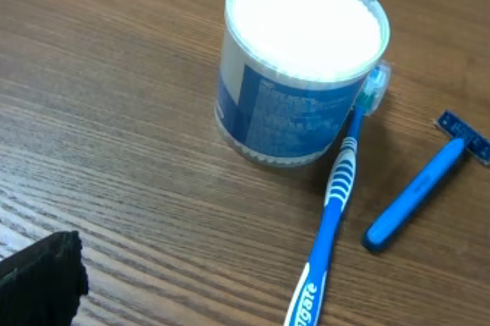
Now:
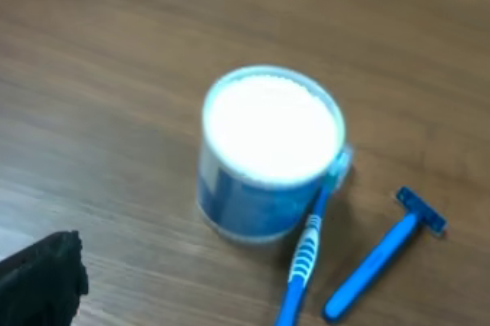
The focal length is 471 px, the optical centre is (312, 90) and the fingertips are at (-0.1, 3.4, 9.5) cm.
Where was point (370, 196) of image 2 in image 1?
[409, 122]
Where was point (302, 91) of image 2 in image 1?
out of view
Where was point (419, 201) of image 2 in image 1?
[465, 126]
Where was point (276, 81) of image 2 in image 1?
out of view
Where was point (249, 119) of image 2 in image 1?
[279, 13]
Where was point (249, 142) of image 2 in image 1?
[280, 36]
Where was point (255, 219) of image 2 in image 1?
[286, 134]
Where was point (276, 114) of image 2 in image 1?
[309, 10]
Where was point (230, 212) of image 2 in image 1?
[257, 126]
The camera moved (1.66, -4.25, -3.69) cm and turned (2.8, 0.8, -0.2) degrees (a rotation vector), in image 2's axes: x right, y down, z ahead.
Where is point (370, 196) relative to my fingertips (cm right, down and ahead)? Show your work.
Match in image 1: (409, 122)
Lens distortion: small
Corrected for the turn = (409, 122) rotated by (-2.8, -0.8, 0.2) degrees = (402, 145)
Shift in y = 145 - 196 = -51 px
Pixels from centre = 145 - 90 = 55 px
Depth = (focal length * move down - pixels from centre * move ahead) / shift = (471 * (-4.25) - 55 * (-3.69)) / (-51) = (-2001.75 - (-202.95)) / (-51) = -1798.8 / (-51) = 35.3 cm
Right of the camera = (x - centre x) * depth / focal length = (370 - 312) * 35.3 / 471 = 4.3 cm
Down from the camera = (y - centre y) * depth / focal length = (196 - 90) * 35.3 / 471 = 7.9 cm
Offset = (right, down, depth) - fingertips = (4.3, 7.9, 35.3) - (-0.1, 3.4, 9.5) = (4.4, 4.5, 25.8) cm
Is that point where the fingertips would close? no
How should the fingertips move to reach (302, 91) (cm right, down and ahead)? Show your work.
Match in image 1: out of view, so can't triangulate
Depth ~ 29.2 cm
Right of the camera = (x - centre x) * depth / focal length = (302 - 312) * 29.2 / 471 = -0.6 cm
Down from the camera = (y - centre y) * depth / focal length = (91 - 90) * 29.2 / 471 = 0.1 cm
Offset = (right, down, depth) - fingertips = (-0.6, 0.1, 29.2) - (-0.1, 3.4, 9.5) = (-0.5, -3.3, 19.7) cm
Is that point where the fingertips would close? no
